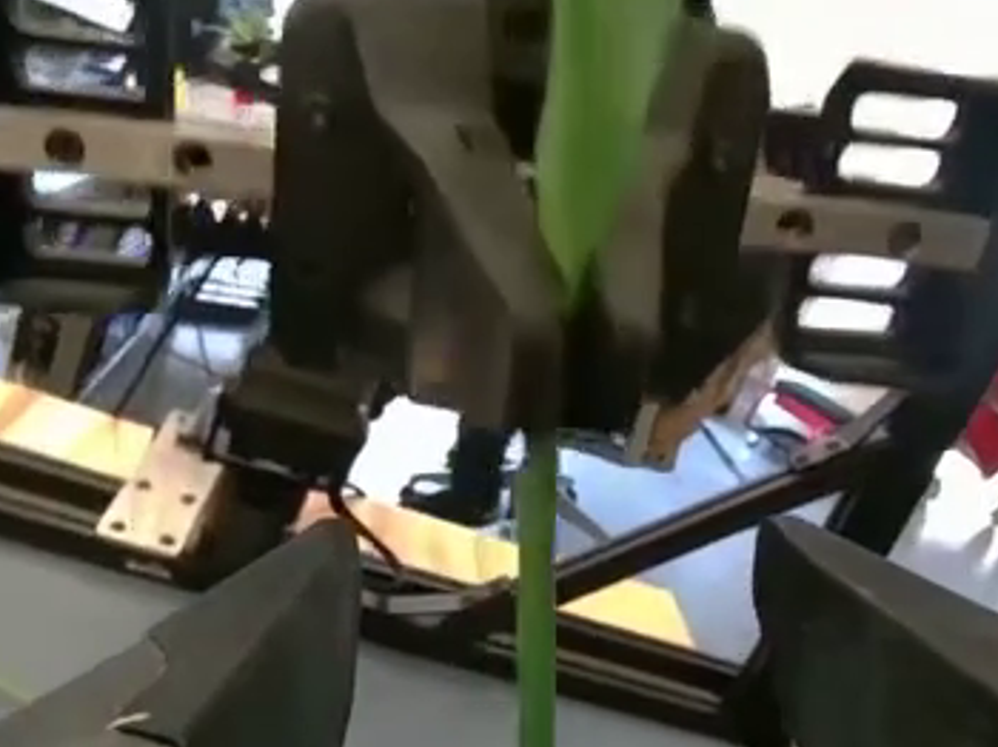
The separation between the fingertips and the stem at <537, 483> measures 1 cm.
